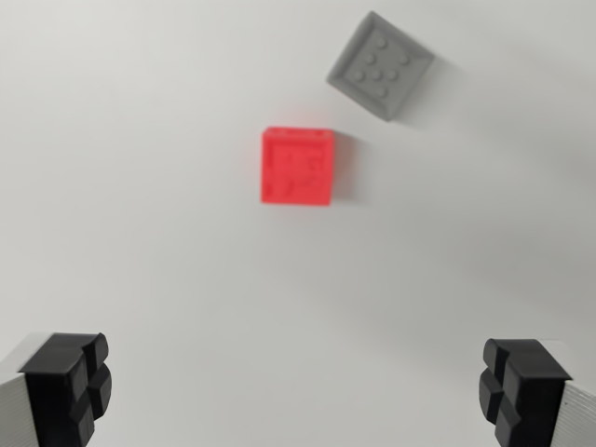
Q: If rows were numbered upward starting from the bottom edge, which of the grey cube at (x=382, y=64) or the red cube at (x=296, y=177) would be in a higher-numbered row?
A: the grey cube
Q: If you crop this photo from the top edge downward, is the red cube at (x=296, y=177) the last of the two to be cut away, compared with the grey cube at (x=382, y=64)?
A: yes
